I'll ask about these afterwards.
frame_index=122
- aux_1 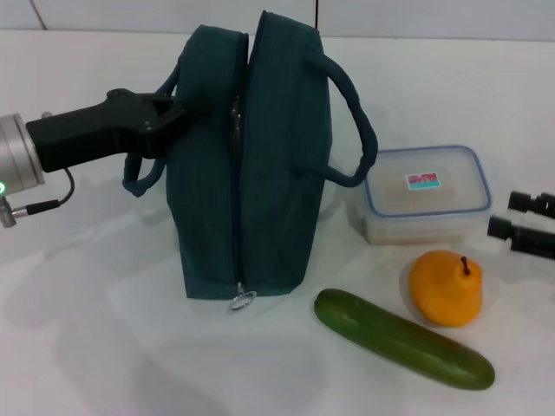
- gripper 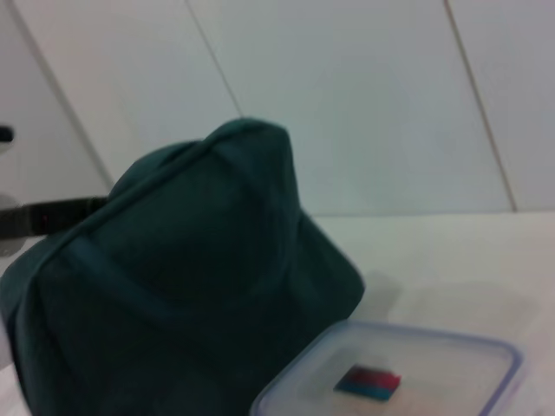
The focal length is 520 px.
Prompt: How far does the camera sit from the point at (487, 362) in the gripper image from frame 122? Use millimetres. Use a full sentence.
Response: Measured from the camera, the point at (487, 362) in the gripper image from frame 122 is 375 mm away.

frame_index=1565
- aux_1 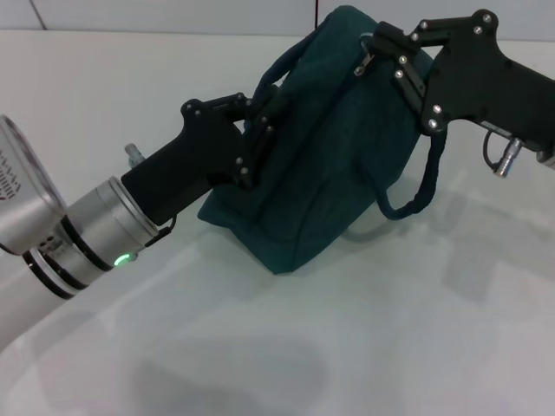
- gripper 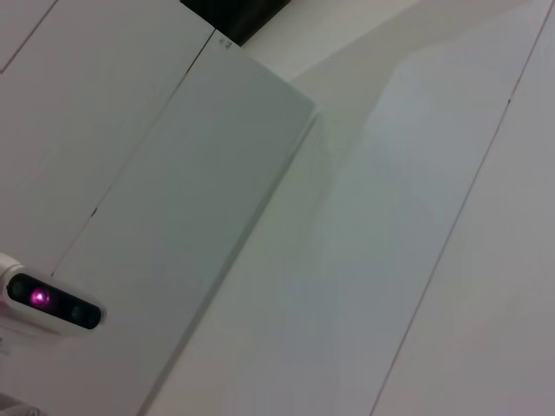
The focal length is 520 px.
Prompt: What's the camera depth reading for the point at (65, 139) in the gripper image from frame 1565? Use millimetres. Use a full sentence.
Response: In camera coordinates, the point at (65, 139) in the gripper image from frame 1565 has a depth of 1342 mm.

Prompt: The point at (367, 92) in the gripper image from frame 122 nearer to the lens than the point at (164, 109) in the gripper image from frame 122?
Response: Yes.

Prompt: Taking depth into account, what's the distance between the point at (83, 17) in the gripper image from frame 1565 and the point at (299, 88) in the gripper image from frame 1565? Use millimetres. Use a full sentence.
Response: The actual distance between the point at (83, 17) in the gripper image from frame 1565 and the point at (299, 88) in the gripper image from frame 1565 is close to 748 mm.

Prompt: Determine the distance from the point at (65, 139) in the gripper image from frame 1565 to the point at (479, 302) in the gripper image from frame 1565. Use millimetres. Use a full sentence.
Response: The distance of the point at (65, 139) in the gripper image from frame 1565 from the point at (479, 302) in the gripper image from frame 1565 is about 1095 mm.

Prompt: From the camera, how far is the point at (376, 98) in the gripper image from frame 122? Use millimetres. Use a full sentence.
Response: Relative to the camera, the point at (376, 98) in the gripper image from frame 122 sits at a depth of 588 mm.

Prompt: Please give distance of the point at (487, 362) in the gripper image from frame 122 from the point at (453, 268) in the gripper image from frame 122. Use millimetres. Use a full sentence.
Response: The point at (487, 362) in the gripper image from frame 122 and the point at (453, 268) in the gripper image from frame 122 are 155 mm apart.

